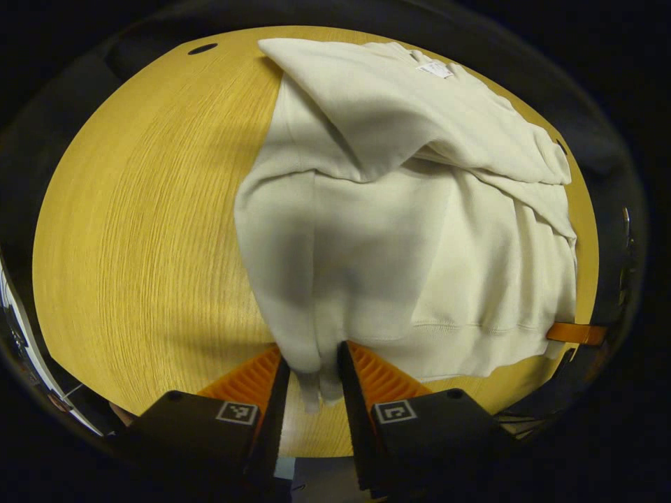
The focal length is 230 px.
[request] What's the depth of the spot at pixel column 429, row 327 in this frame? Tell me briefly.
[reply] The depth of the spot at pixel column 429, row 327 is 14.2 cm.
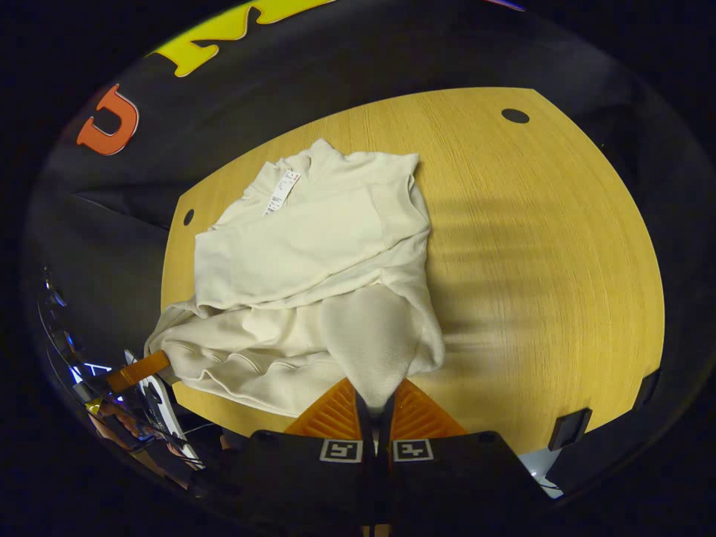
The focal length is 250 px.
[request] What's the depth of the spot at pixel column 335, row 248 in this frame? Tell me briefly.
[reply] The depth of the spot at pixel column 335, row 248 is 32.9 cm.
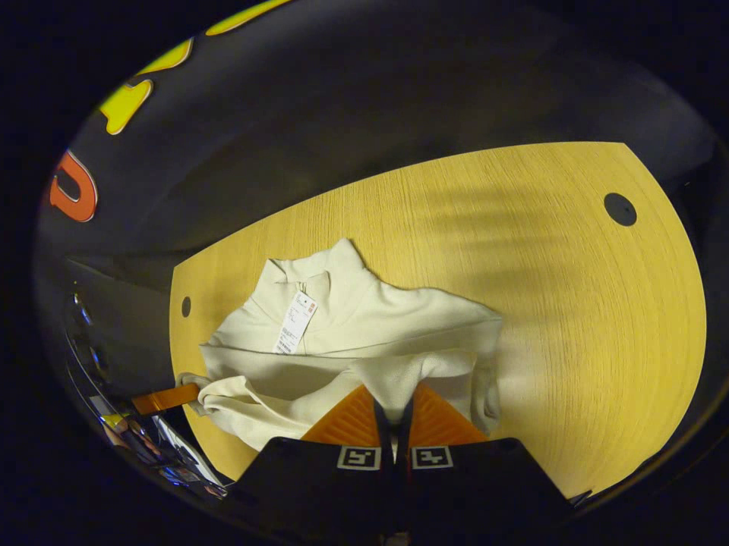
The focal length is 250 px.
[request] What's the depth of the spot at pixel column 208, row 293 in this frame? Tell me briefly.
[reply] The depth of the spot at pixel column 208, row 293 is 47.2 cm.
